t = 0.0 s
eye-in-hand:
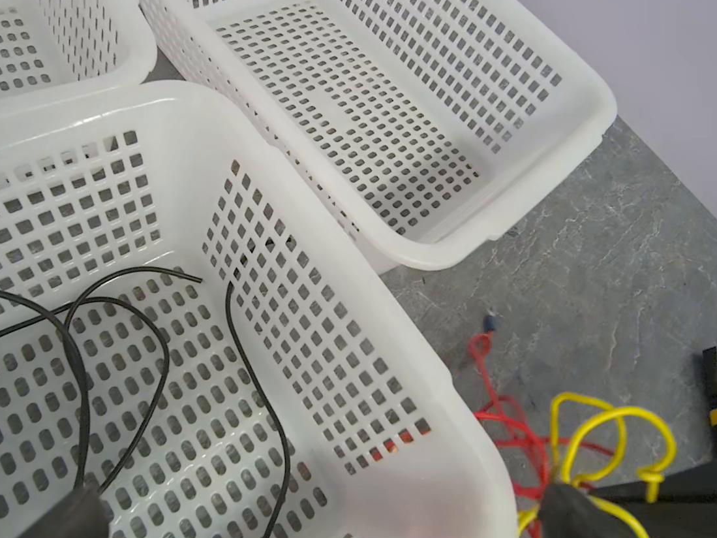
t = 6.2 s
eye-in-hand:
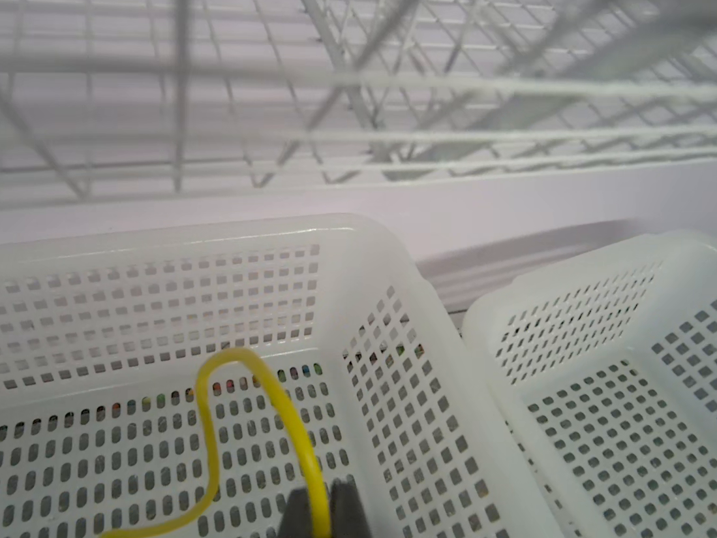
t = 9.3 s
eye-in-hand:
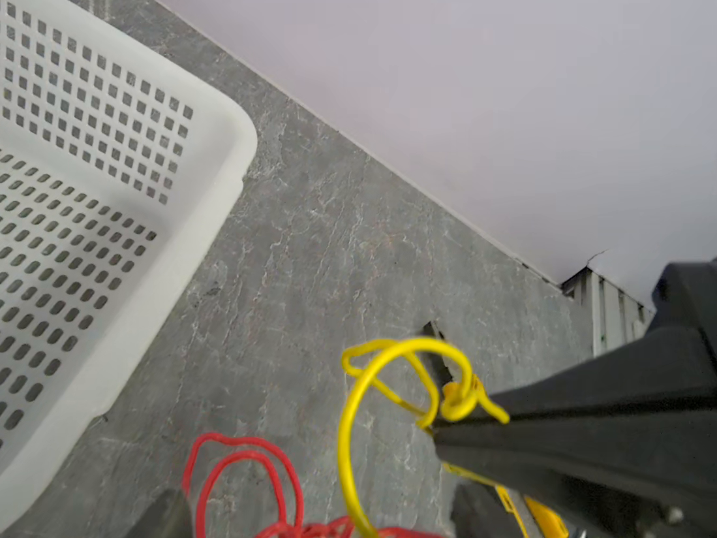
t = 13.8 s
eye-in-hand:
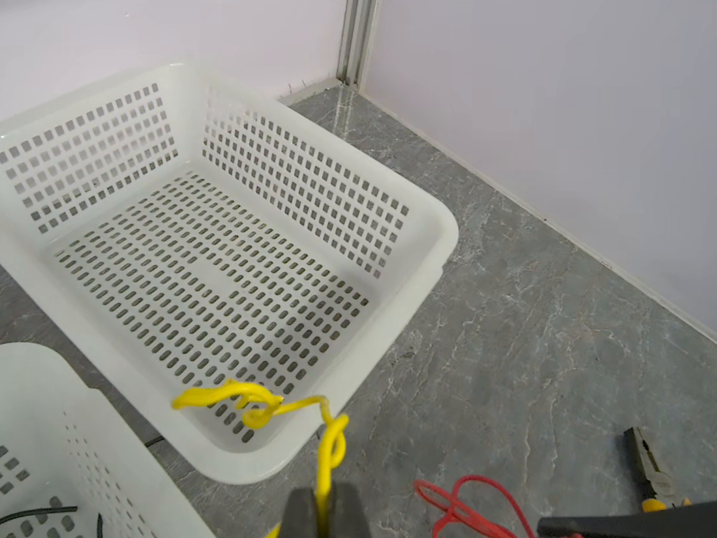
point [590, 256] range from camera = 20.8in
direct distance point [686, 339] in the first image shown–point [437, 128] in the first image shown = 11.0in
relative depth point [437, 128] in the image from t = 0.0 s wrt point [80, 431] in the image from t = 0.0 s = 8.5in
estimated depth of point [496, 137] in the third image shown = 20.6in
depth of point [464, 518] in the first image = 7.3in
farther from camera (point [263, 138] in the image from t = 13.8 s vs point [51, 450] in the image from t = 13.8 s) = Point [263, 138] in the image from t = 13.8 s
